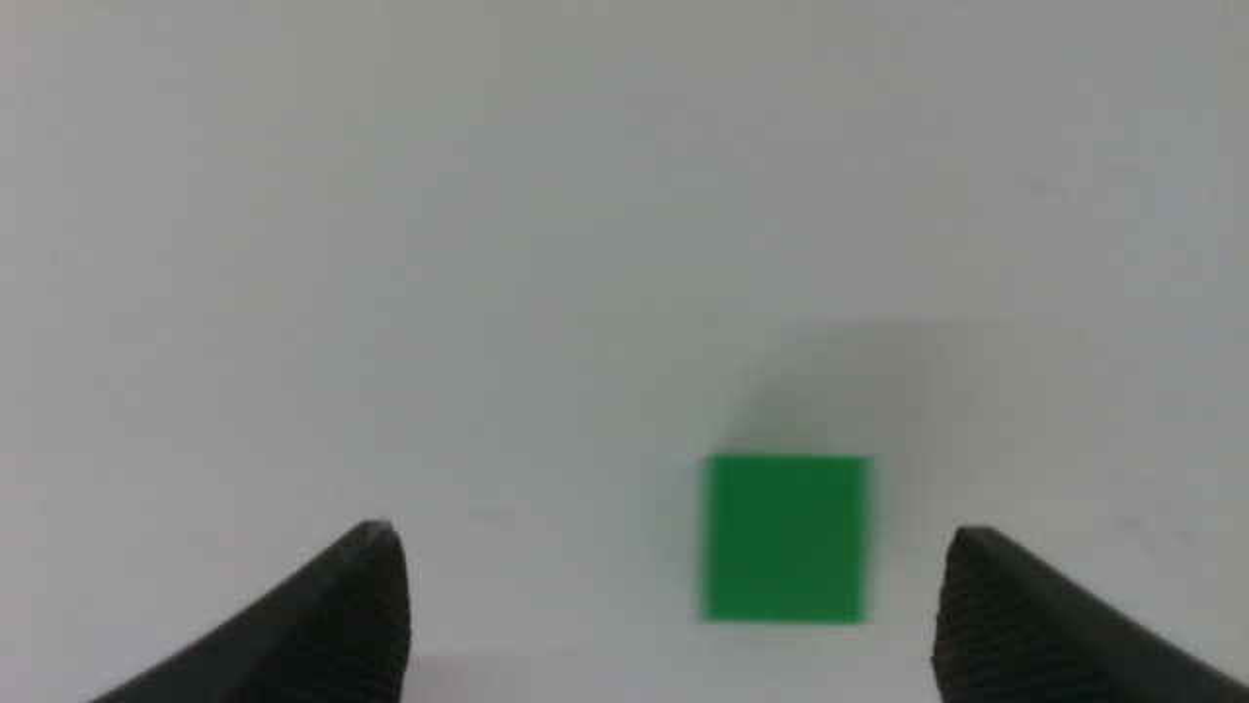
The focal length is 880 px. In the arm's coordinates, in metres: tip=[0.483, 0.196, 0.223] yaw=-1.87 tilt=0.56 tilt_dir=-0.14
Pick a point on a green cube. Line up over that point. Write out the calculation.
Green cube: at (785, 537)
Spot straight below the gripper: (699, 549)
Offset right in the picture ≈ 0.027 m
Offset up in the picture ≈ 0.005 m
Picture right, in the arm's axes = (cos(yaw), sin(yaw)) = (cos(-1.87), sin(-1.87)) = (-0.295, -0.956)
Picture up, in the arm's axes = (-sin(yaw), cos(yaw)) = (0.956, -0.295)
Move = offset right * picture right + offset up * picture up = 0.027 * (-0.295, -0.956) + 0.005 * (0.956, -0.295) = (-0.003, -0.027) m
Target = tip + move = (0.483, 0.196) + (-0.003, -0.027) = (0.480, 0.169) m
Distance to move = sqrt((-0.003)^2 + (-0.027)^2) = 0.027 m
Lined up before the move (within 0.02 m)? 0.027 >= 0.02, so no
